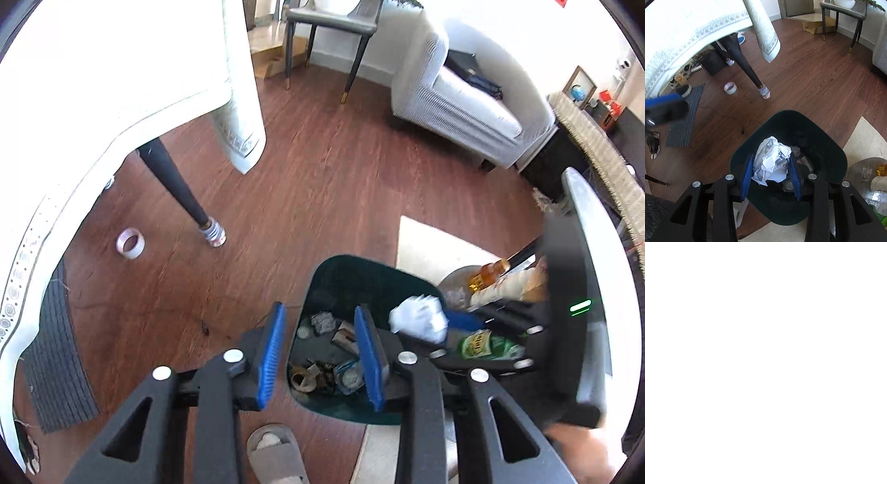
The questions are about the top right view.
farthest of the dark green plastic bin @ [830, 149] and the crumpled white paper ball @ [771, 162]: the dark green plastic bin
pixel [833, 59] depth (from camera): 67.5 cm
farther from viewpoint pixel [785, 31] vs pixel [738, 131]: pixel [785, 31]
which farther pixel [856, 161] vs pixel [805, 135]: pixel [856, 161]
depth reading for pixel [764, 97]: 63.0 cm
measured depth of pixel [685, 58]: 20.2 cm
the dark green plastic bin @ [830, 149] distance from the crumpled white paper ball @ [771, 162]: 21.3 cm
